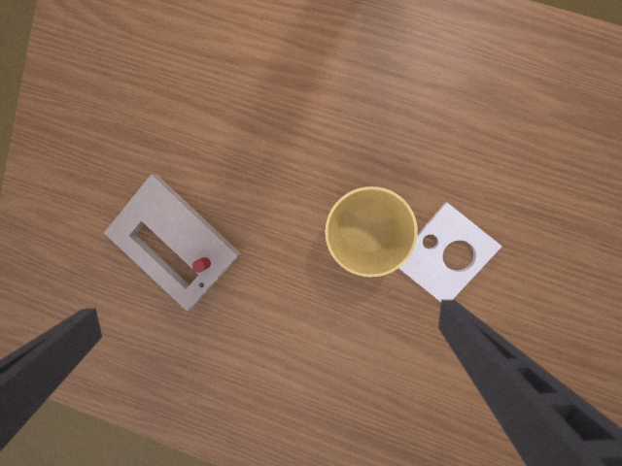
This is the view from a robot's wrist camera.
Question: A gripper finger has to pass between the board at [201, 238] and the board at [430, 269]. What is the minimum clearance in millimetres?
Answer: 234

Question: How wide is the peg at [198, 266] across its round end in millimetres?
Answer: 19

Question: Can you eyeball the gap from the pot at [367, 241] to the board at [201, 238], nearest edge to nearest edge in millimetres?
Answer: 151

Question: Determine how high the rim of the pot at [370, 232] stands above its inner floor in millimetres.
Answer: 87

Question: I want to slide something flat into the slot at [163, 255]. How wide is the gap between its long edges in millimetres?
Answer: 33

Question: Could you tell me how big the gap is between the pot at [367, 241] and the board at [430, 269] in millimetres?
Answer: 22

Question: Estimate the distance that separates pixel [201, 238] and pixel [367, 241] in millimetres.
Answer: 252

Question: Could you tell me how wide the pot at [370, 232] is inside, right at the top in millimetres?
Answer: 105

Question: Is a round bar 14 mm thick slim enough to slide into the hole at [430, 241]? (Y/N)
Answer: Y

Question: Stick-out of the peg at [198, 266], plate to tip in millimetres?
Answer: 23

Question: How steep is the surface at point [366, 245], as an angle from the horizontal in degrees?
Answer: 0

